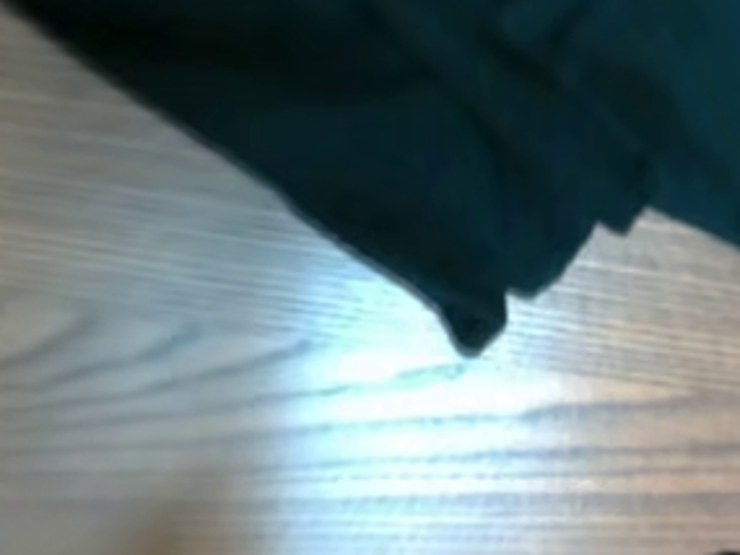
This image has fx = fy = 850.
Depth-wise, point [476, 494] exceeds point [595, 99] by 6.7 centimetres.
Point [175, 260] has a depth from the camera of 23.6 centimetres.
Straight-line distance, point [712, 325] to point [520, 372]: 5.6 centimetres.
